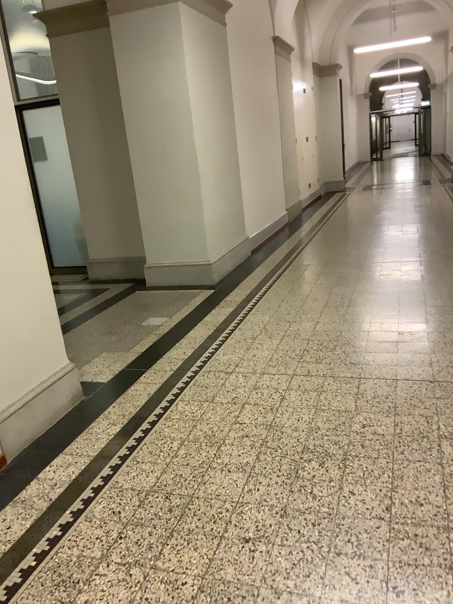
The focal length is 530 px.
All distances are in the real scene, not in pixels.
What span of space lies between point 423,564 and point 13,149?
2.60m

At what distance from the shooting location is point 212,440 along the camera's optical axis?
2.64m

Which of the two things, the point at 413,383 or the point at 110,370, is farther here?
the point at 110,370

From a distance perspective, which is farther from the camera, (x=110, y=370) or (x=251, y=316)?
(x=251, y=316)

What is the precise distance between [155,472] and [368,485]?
3.10ft

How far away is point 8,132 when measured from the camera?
2.71 metres

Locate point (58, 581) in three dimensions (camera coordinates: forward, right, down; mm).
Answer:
(1862, -591, 984)

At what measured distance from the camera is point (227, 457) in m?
2.48

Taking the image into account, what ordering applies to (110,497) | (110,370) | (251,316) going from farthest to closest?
(251,316) → (110,370) → (110,497)

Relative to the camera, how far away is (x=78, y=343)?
416 cm

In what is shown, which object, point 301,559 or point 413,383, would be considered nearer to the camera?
point 301,559

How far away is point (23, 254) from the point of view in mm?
2810

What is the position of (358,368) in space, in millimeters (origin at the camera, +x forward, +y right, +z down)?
(3269, 816, 410)

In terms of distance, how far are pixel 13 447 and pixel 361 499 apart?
67.9 inches

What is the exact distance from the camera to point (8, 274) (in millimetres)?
2730

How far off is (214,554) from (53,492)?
851 mm

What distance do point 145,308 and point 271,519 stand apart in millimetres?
3171

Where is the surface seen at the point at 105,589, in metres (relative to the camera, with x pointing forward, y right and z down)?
(1.81, -0.41, 0.98)

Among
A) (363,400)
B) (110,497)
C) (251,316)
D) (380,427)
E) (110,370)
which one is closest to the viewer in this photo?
(110,497)

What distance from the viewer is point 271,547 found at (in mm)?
1917

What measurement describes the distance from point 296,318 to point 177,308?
3.87 feet

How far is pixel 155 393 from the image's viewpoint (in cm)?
323

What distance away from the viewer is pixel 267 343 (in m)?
3.82
